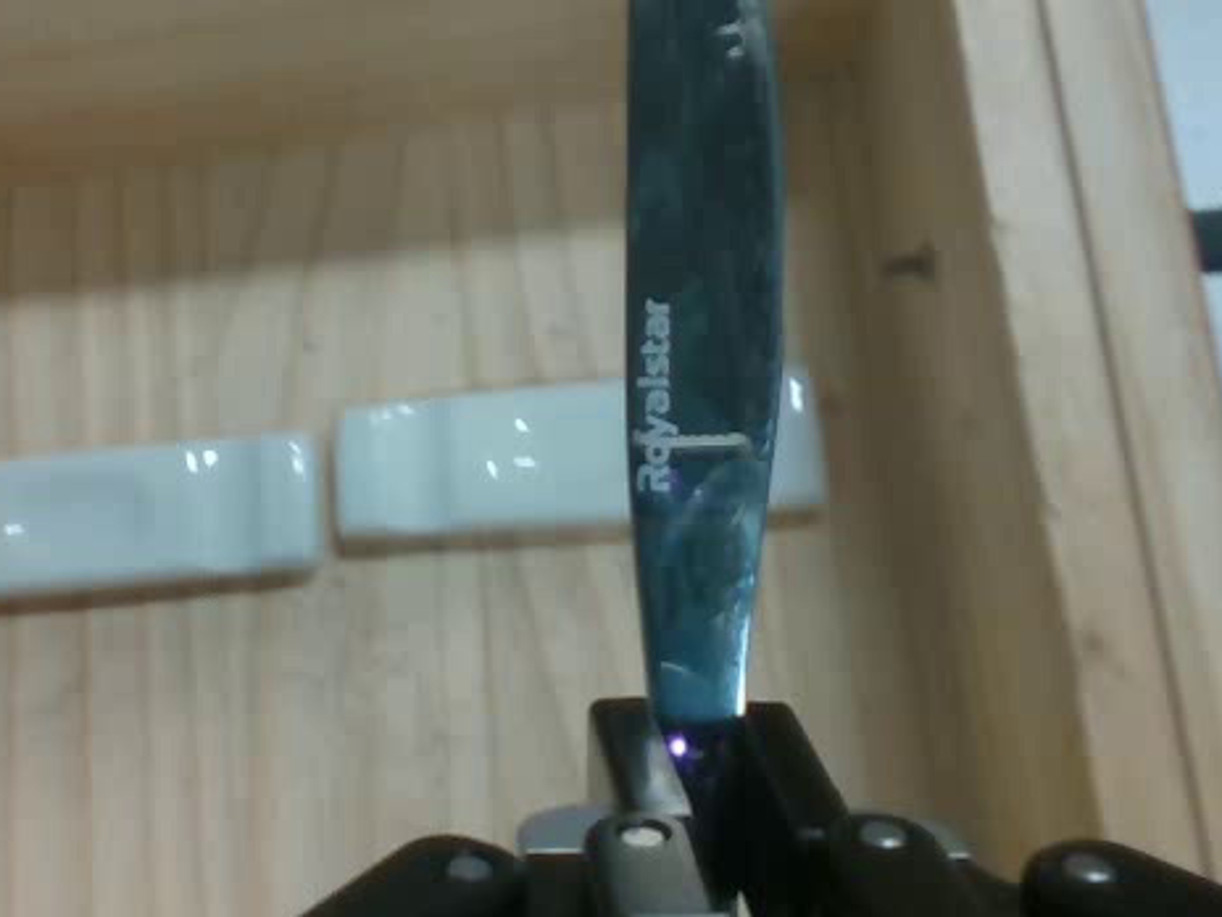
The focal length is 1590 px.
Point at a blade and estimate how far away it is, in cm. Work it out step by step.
Pixel: (701, 56)
Edges: (628, 300), (778, 300)
Apparent size = 778 - 628 = 150 px
True size ≈ 1.7 cm
Distance from the camera = focal length * true size / apparent size = 1590 * 1.7 / 150 = 18.0 cm
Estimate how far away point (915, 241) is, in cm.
34.8
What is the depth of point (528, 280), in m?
0.40
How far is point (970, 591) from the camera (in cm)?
33.0
